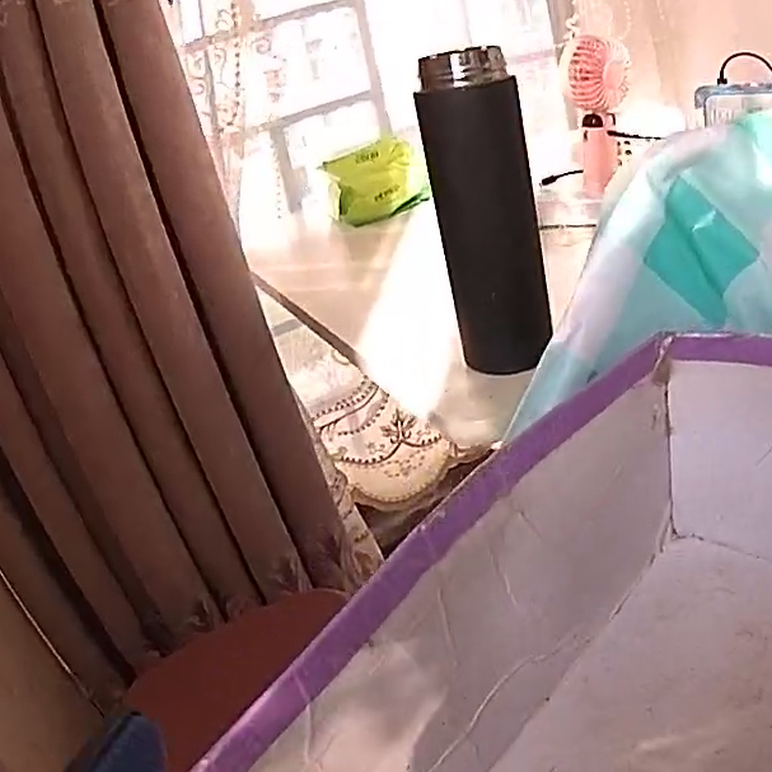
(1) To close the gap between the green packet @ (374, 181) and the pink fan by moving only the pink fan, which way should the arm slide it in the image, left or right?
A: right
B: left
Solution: B: left
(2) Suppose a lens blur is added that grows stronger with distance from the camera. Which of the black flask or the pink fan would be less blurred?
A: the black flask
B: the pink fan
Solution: A: the black flask
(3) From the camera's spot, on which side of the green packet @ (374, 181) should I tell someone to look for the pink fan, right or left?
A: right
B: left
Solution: A: right
